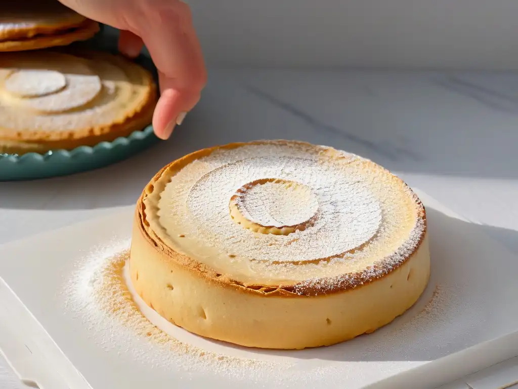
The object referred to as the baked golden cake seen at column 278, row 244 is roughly 175 mm long.
